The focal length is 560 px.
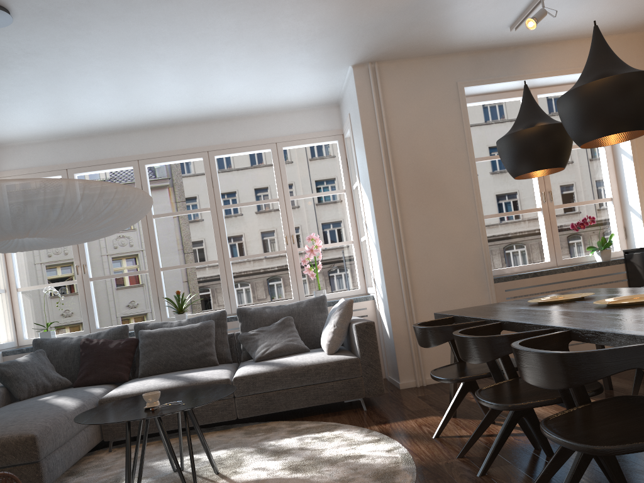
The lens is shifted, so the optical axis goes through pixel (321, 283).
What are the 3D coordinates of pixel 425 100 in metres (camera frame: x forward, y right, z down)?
(4.80, 0.89, -1.57)

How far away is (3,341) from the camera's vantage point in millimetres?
34215

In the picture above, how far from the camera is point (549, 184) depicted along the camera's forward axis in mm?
5120

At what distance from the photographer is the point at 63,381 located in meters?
4.54

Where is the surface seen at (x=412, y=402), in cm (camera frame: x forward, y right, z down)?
(416, 68, 89)

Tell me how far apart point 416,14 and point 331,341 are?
2.47 metres

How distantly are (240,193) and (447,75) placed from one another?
2238 inches

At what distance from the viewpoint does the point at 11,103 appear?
447 centimetres

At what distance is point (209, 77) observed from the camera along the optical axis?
4550mm

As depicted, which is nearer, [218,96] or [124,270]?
[218,96]

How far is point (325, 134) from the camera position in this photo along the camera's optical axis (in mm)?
5667

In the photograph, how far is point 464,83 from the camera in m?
4.82

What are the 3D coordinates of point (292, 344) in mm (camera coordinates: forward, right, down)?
(4587, -246, 503)

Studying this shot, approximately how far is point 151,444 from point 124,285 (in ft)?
195

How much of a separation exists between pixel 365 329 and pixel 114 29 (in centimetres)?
263

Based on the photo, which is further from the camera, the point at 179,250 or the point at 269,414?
the point at 179,250

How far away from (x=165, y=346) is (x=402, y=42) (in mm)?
3152

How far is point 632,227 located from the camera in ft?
16.6

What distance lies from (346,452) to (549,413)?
1258 millimetres

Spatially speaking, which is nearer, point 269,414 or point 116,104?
point 269,414

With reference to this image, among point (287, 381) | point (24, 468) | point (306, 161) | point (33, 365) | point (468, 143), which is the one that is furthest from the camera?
point (306, 161)

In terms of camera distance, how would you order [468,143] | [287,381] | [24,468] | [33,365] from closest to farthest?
[24,468], [287,381], [33,365], [468,143]

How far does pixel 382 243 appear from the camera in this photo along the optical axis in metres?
4.74
